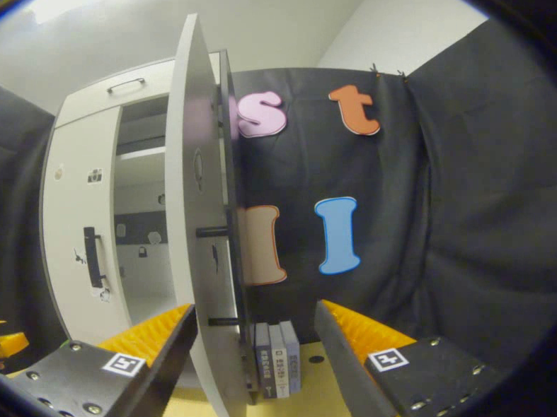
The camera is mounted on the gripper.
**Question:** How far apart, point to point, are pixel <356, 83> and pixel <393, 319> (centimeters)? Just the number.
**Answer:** 123.5

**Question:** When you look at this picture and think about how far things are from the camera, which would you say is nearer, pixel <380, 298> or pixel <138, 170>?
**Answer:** pixel <138, 170>

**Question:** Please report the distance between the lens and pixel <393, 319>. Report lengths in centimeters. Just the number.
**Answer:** 84.7

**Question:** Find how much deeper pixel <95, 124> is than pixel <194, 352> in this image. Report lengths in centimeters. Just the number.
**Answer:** 24.2

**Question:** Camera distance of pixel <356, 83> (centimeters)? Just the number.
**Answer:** 86.4

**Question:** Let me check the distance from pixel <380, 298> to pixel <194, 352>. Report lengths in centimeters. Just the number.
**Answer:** 88.4

